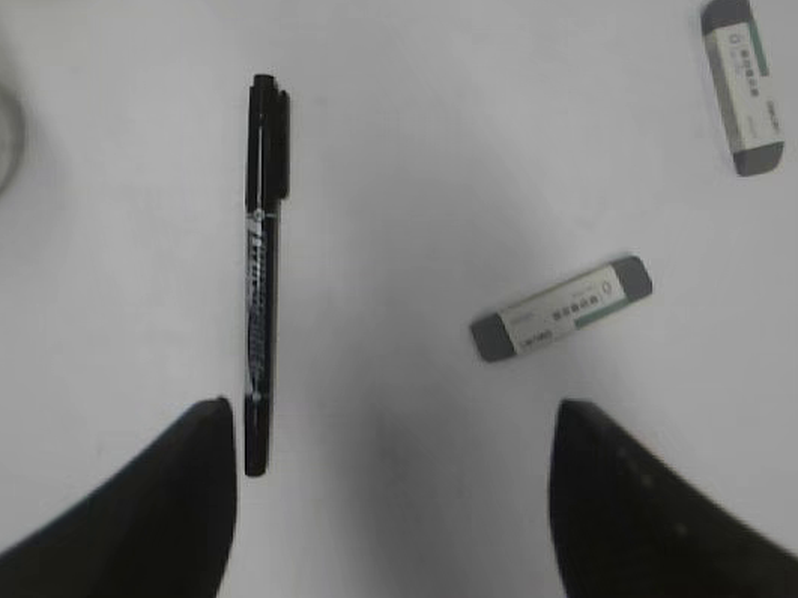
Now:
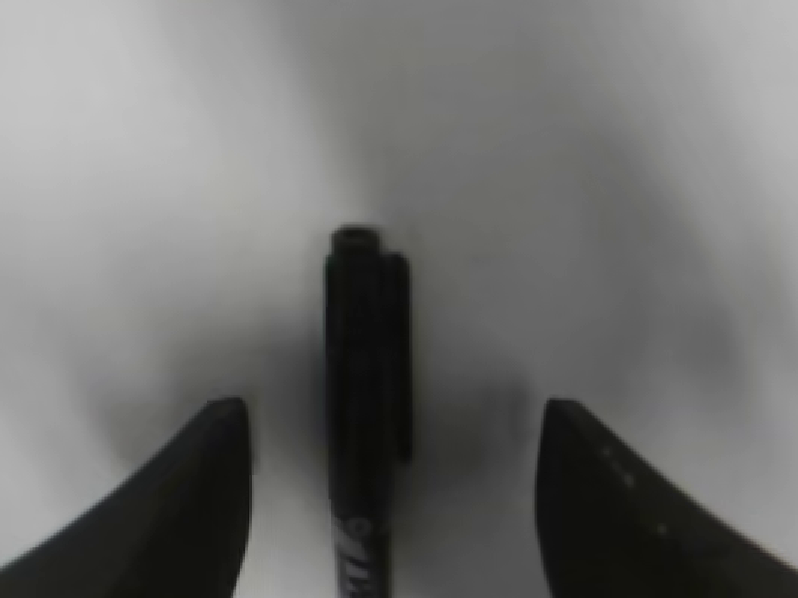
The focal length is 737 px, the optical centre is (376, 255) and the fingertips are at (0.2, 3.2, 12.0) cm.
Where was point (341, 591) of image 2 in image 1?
[248, 255]
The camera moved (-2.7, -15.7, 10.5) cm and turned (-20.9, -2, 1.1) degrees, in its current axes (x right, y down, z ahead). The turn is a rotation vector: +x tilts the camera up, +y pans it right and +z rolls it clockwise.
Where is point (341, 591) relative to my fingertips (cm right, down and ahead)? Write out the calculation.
In image 1: (248, 255)
Lens distortion: small
With the camera's turn undone = (248, 255) rotated by (20.9, 2, -1.1) degrees = (264, -23)
Parallax in y = -23 - 591 = -614 px
Pixels from centre = -23 - 255 = -278 px
Depth = (focal length * move down - pixels from centre * move ahead) / parallax = (737 * (-15.7) - (-278) * 10.5) / (-614) = (-11570.9 - (-2919)) / (-614) = -8651.9 / (-614) = 14.1 cm
Right of the camera = (x - centre x) * depth / focal length = (341 - 376) * 14.1 / 737 = -0.7 cm
Down from the camera = (y - centre y) * depth / focal length = (591 - 255) * 14.1 / 737 = 6.4 cm
From the fingertips = (right, down, depth) - fingertips = (-0.7, 6.4, 14.1) - (0.2, 3.2, 12.0) = (-0.9, 3.2, 2.1) cm
Would the fingertips close on that exact spot? no
